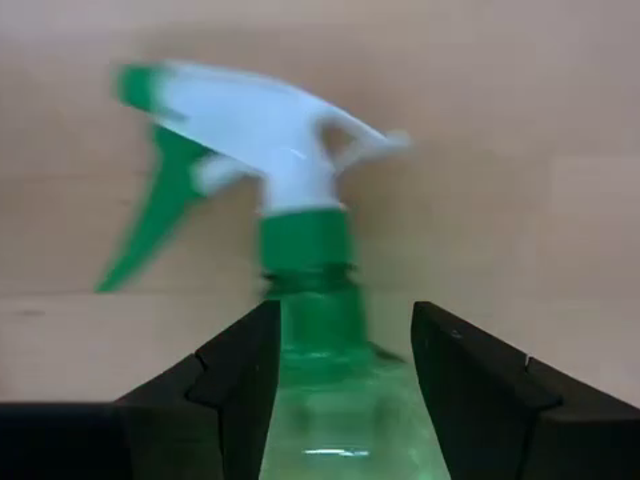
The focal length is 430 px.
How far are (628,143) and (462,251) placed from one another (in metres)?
0.06

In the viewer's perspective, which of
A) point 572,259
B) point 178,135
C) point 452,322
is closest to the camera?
point 452,322

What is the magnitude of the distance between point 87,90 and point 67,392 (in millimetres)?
122

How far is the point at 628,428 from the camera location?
4.4 centimetres

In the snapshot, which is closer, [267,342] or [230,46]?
[267,342]

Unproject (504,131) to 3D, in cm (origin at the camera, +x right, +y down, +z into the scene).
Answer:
(6.1, -3.6, 14.4)

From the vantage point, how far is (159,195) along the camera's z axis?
0.490 ft

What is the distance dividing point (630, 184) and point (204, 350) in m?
0.15

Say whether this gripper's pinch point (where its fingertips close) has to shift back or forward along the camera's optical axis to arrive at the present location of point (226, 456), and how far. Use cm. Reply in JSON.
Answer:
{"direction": "back", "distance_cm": 5.0}

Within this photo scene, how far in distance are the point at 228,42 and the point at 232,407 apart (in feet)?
0.38

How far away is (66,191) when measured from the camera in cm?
15.1

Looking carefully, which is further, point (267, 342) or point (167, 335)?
point (167, 335)

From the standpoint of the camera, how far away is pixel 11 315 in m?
0.17

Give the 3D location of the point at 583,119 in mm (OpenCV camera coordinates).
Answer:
(86, -39, 143)

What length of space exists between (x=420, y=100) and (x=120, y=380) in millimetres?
157

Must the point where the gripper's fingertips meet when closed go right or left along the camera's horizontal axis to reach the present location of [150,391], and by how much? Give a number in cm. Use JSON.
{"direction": "left", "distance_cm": 3.1}

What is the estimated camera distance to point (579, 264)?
157mm

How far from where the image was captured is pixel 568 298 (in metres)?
0.16

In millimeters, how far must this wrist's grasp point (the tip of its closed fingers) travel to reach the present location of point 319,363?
17

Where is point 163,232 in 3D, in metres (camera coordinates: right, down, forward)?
(-0.057, -0.003, 0.155)

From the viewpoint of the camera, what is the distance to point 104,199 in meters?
0.15

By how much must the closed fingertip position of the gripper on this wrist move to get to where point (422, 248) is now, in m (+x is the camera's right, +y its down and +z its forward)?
(0.030, -0.017, 0.046)

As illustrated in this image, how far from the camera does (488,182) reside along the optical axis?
149 millimetres

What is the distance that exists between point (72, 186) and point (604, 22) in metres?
0.18

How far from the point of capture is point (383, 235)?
15.4cm

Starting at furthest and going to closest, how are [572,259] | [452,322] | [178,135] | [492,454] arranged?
[572,259]
[178,135]
[452,322]
[492,454]

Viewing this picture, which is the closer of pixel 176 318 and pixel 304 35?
pixel 304 35
